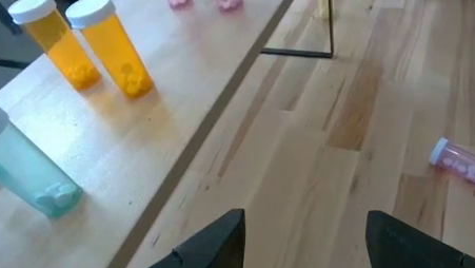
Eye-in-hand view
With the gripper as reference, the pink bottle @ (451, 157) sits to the right.
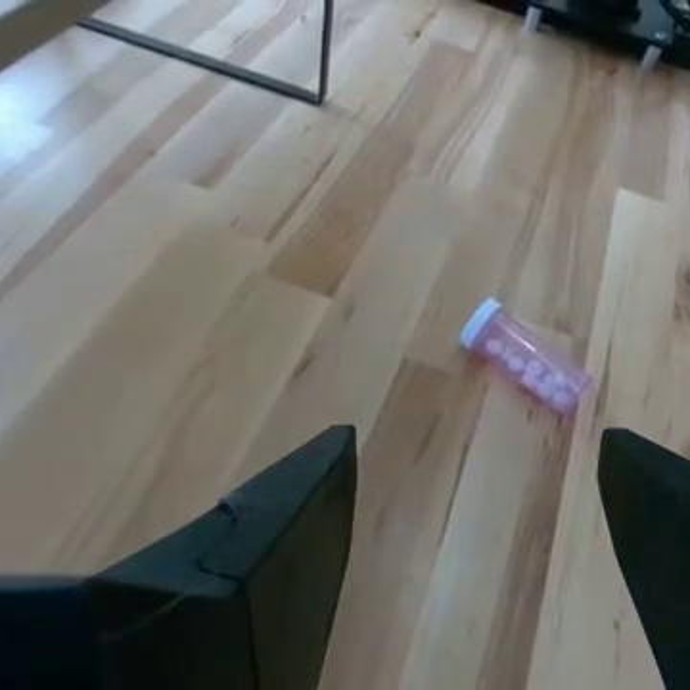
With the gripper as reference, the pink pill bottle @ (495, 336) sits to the right.
